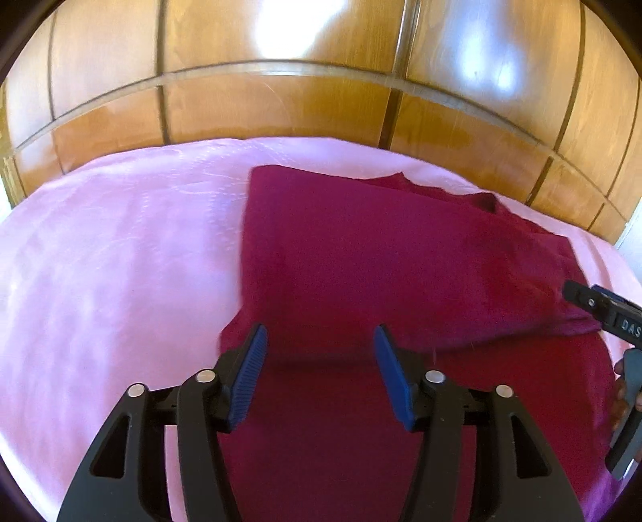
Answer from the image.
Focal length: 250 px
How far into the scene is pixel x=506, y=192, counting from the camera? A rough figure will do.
Approximately 41 cm.
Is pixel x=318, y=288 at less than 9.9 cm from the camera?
No.
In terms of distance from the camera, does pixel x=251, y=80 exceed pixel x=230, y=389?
Yes.
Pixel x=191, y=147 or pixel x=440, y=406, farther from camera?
Pixel x=191, y=147.
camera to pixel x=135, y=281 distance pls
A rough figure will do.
Approximately 16 cm.
